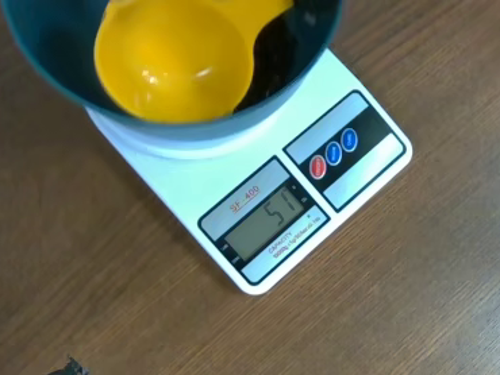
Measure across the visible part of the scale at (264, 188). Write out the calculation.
True span ≈ 15.2 cm
Opposite edges: (170, 208), (338, 60)
Span in the image = √((338 − 170)² + (208 − 60)²) = 224 px
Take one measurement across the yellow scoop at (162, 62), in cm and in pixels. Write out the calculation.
True span ≈ 6.4 cm
Opposite edges: (95, 62), (253, 62)
Span in the image = 253 − 95 = 158 px
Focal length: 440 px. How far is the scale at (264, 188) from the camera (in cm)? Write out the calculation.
Distance = focal length × true span / span in the image = 440 × 15.2 / 224 = 29.9 cm
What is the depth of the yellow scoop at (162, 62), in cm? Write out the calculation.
Distance = focal length × true span / span in the image = 440 × 6.4 / 158 = 17.8 cm
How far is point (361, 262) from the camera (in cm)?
30.5
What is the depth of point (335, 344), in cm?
29.5
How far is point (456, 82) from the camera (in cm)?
33.1
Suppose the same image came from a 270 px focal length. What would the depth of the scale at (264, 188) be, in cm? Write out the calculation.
Distance = focal length × true span / span in the image = 270 × 15.2 / 224 = 18.3 cm
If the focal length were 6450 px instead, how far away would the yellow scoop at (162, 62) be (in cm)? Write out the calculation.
Distance = focal length × true span / span in the image = 6450 × 6.4 / 158 = 261.3 cm
